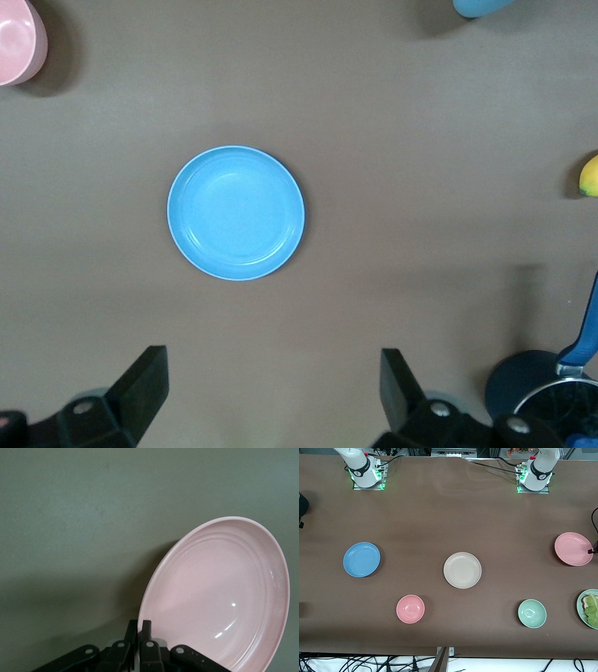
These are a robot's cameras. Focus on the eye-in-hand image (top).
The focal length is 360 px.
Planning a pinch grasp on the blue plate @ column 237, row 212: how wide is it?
about 20.2cm

